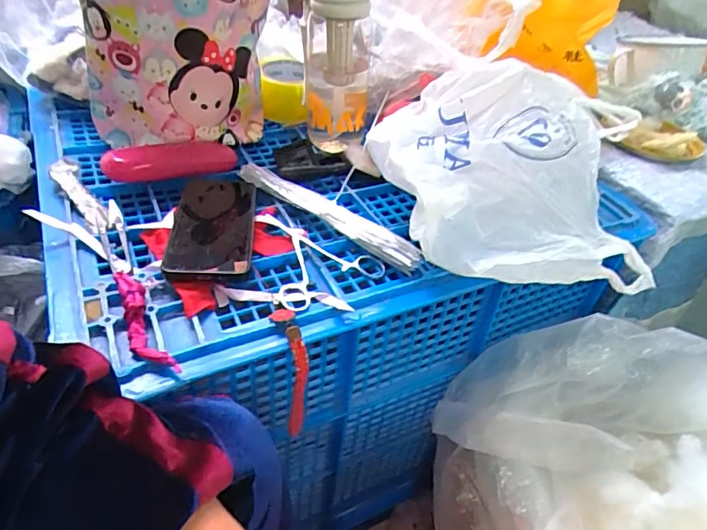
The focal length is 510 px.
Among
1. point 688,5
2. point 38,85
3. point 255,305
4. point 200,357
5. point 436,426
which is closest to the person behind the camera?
point 200,357

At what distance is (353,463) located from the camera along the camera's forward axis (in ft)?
2.176

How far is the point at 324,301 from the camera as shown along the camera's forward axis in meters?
0.466

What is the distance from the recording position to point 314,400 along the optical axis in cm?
52.3

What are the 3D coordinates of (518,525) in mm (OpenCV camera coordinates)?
(167, 264, 512)

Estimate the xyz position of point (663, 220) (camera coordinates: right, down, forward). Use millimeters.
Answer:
(389, -56, 635)

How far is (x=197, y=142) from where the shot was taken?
602 mm

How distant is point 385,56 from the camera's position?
0.635 metres

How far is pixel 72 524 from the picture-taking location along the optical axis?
261 mm

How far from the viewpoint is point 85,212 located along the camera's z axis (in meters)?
0.513

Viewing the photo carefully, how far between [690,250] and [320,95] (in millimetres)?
533

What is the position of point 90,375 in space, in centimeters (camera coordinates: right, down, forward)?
(-15.9, 6.7, 30.6)

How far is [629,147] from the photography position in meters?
0.712

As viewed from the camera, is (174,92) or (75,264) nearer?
(75,264)

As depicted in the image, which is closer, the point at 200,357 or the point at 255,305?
the point at 200,357

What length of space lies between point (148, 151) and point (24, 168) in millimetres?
395

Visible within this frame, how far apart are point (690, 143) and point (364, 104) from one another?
0.459 meters

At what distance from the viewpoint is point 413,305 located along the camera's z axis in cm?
47.4

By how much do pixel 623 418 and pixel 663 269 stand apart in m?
0.220

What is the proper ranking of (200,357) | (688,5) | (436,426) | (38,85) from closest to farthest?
(200,357) < (436,426) < (38,85) < (688,5)

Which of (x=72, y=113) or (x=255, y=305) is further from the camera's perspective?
(x=72, y=113)

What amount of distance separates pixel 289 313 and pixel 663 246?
490mm

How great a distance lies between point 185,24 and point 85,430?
1.354ft
